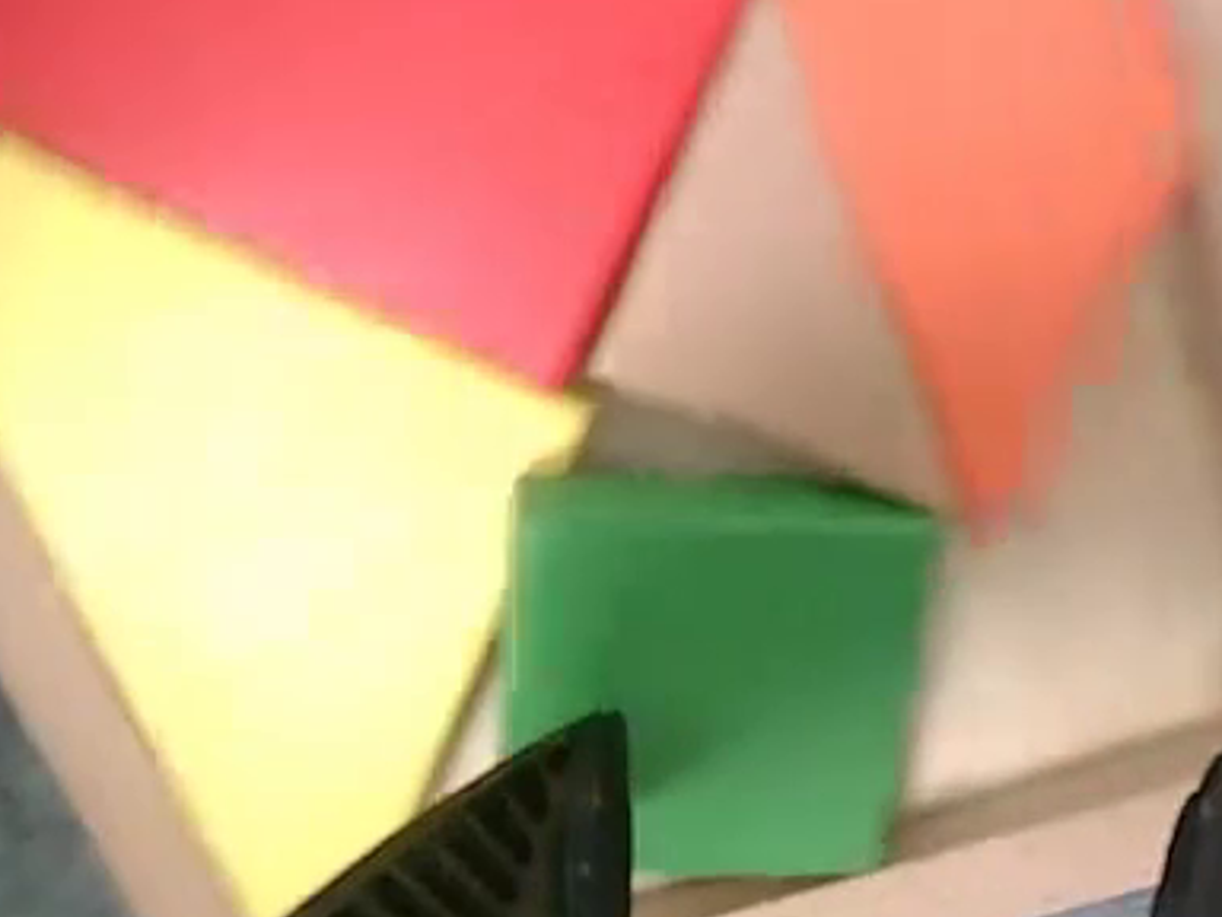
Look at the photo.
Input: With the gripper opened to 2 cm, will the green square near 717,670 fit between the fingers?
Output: No
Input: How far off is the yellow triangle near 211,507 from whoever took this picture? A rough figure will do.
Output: Approximately 13 cm.
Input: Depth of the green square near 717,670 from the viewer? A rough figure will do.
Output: Somewhere near 12 cm.
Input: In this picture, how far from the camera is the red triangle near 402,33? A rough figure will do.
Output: It's roughly 11 cm from the lens.
